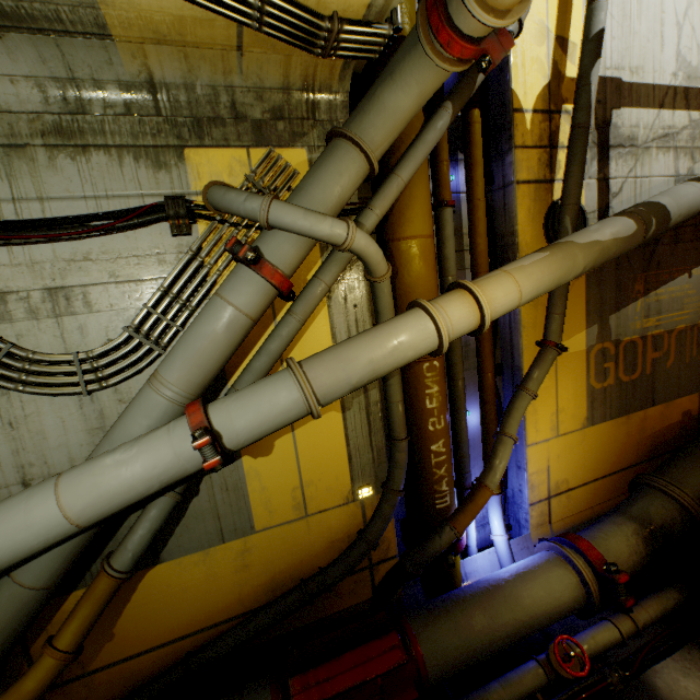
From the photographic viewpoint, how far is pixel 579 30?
16.5 feet

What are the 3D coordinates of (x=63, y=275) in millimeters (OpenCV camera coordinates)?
(-2817, -738, 3447)

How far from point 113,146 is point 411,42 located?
2.97 metres

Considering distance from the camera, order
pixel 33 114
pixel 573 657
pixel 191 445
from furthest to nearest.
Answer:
pixel 573 657 > pixel 33 114 > pixel 191 445

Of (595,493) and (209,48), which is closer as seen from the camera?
(209,48)

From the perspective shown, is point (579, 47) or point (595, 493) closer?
point (579, 47)

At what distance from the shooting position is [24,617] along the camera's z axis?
10.2ft

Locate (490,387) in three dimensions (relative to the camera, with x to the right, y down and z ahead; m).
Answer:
(2.14, 0.58, 5.34)

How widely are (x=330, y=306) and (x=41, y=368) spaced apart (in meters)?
3.01

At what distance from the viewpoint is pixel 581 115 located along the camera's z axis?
4.67 metres

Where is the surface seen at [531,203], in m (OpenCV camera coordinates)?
(2.65, -2.13, 5.12)

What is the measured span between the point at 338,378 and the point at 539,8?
19.1 ft

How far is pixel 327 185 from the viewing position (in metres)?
3.43

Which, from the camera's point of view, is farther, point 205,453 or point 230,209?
point 230,209

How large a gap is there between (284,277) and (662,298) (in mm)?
6868

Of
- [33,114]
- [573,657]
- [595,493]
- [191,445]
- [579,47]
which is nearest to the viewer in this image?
[191,445]

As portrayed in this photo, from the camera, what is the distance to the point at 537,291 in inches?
151

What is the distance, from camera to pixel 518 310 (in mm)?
5305

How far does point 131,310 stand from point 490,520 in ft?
19.6

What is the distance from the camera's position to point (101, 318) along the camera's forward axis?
3.59 m

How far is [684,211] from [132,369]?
22.3 ft

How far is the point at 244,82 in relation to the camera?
362cm

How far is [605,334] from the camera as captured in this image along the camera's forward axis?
5930mm
